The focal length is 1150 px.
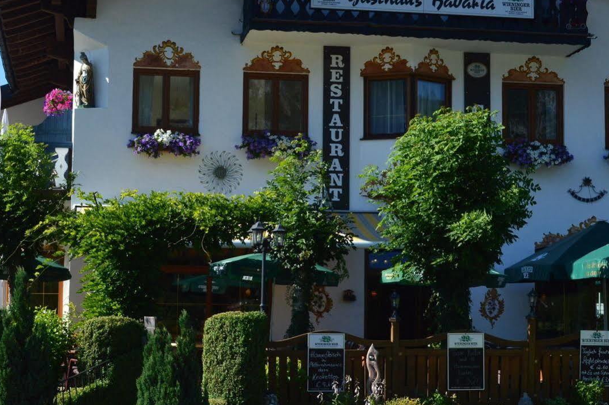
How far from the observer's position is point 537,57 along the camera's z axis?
23443 millimetres

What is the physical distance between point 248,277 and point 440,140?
12.6 ft

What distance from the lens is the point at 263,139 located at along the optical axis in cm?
2223

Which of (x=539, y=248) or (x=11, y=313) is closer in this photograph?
(x=11, y=313)

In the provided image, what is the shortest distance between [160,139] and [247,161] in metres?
1.77

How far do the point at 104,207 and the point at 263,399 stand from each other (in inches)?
213

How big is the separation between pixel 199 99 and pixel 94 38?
2354 mm

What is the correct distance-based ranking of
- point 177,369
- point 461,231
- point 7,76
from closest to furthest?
point 177,369
point 461,231
point 7,76

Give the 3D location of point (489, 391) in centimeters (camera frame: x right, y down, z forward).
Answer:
(269, 274, 1685)

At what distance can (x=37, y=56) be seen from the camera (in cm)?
2695

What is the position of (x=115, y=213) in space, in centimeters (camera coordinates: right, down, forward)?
(-315, 18, 1904)

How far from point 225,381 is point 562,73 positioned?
1155 centimetres

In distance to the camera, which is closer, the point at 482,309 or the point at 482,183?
the point at 482,183

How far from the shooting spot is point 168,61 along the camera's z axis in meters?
22.3

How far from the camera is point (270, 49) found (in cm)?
2262

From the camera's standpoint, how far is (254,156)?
2227 centimetres

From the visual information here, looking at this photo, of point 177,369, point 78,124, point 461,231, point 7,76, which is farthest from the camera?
point 7,76

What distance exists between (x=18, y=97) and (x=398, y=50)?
12084mm

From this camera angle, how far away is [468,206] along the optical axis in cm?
1809

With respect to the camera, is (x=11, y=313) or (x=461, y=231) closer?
(x=11, y=313)

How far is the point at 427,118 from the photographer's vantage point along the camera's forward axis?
19.7m

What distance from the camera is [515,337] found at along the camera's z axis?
2277 cm

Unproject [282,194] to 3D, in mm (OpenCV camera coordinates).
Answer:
(-376, -135, 19311)
